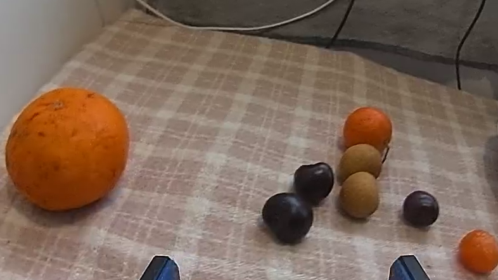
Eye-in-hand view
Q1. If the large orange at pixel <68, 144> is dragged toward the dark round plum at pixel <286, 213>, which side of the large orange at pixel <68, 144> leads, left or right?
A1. right

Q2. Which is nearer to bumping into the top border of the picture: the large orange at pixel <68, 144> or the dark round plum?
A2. the large orange

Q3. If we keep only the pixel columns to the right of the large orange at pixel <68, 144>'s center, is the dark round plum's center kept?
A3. yes

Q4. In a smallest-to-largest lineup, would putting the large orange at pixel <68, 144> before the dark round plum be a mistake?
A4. yes

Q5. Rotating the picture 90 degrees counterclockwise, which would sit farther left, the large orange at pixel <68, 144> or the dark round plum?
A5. the large orange

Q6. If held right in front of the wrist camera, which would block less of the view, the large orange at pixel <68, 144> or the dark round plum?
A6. the dark round plum

